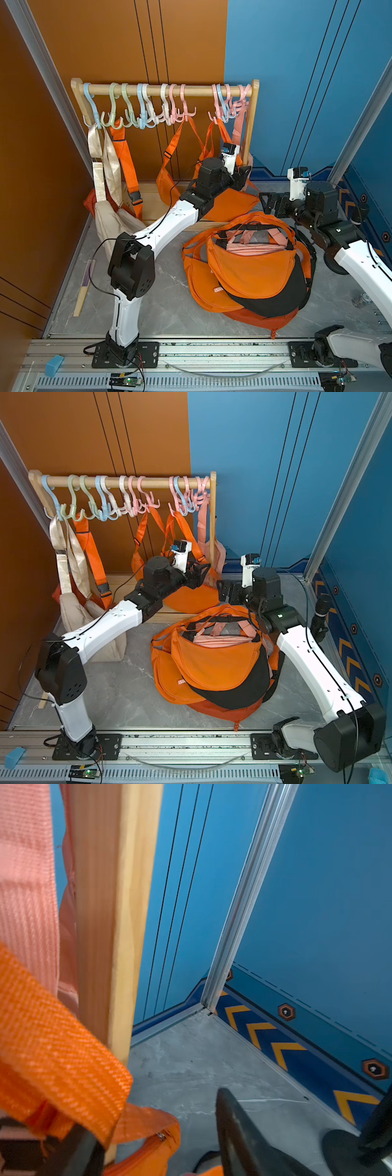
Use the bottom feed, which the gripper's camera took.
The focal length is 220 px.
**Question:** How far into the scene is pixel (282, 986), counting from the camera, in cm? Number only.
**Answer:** 61.9

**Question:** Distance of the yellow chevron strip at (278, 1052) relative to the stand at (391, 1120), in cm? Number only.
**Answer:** 29.8

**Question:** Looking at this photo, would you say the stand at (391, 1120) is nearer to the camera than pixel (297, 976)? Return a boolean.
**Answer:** True

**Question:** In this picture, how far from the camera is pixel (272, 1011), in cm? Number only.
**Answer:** 65.5

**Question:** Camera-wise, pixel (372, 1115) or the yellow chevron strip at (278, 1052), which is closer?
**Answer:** pixel (372, 1115)

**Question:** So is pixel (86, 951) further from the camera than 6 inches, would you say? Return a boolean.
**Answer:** False

